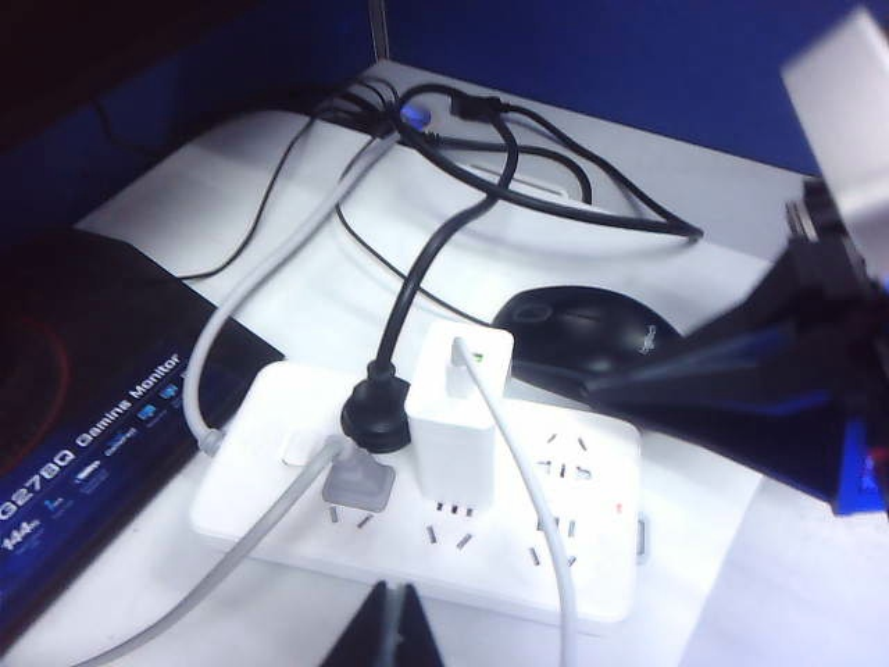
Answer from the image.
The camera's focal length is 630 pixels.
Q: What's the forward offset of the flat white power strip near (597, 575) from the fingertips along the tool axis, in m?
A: about 0.105 m
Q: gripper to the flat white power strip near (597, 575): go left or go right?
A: right
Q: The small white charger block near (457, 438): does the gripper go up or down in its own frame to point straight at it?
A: down
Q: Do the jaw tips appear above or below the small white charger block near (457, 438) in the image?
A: below
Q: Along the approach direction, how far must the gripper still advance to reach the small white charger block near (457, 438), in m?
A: about 0.107 m
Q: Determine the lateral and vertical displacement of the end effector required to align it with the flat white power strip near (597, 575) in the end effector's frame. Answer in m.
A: right: 0.063 m, down: 0.121 m
